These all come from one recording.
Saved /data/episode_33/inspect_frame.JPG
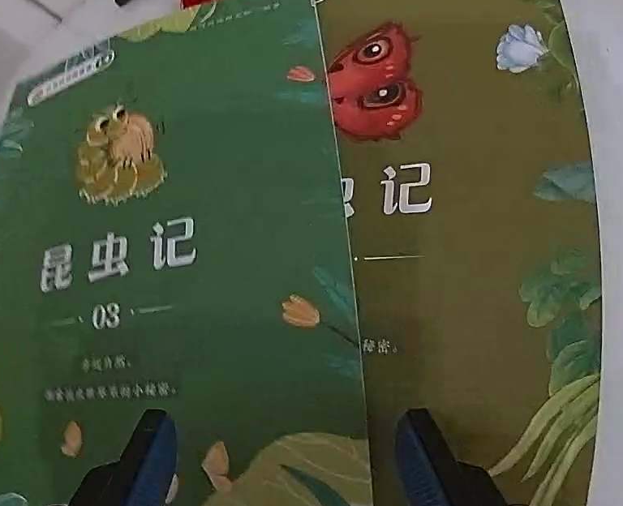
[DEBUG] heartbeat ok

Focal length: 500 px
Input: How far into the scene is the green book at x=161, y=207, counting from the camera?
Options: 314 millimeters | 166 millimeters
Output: 166 millimeters
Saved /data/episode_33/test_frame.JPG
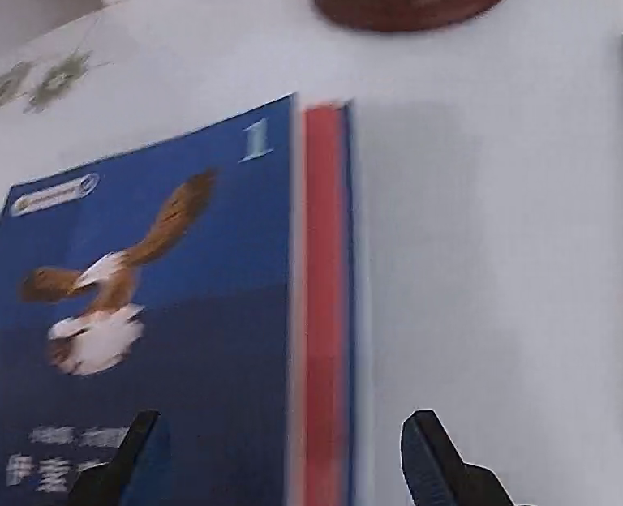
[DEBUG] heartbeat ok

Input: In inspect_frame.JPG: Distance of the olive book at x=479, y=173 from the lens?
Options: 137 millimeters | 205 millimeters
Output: 137 millimeters
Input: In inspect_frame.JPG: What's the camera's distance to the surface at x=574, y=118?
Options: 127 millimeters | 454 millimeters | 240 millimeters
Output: 127 millimeters
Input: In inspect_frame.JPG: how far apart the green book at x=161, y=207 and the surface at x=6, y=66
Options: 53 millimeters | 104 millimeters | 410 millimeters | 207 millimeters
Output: 410 millimeters
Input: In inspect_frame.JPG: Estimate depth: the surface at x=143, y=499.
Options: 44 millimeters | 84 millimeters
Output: 84 millimeters
